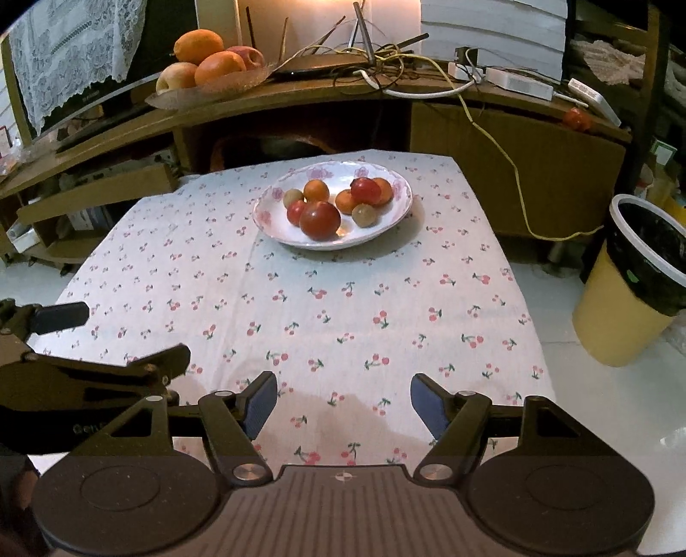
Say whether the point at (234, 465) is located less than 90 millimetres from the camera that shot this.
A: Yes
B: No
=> A
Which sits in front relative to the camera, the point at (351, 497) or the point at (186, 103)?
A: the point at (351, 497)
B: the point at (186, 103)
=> A
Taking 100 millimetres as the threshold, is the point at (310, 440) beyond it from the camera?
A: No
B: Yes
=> B
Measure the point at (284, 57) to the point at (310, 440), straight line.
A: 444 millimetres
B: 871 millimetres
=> B
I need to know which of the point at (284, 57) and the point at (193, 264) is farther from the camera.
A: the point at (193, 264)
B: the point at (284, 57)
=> B
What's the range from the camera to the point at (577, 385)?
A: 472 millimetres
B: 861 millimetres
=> A
